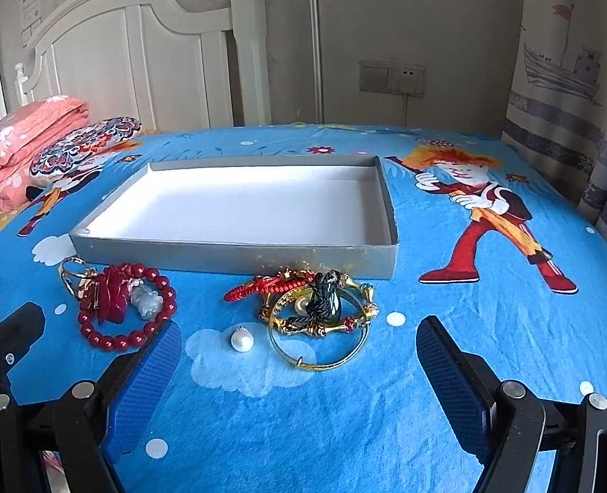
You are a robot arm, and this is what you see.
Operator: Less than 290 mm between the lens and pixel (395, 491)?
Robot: Yes
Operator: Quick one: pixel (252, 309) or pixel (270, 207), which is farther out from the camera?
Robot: Pixel (270, 207)
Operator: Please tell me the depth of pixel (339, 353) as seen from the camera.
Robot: 188 mm
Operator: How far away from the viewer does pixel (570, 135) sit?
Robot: 398 mm
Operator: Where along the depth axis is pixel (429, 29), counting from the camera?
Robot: 650 mm
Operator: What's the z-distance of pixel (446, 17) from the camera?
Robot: 615 mm
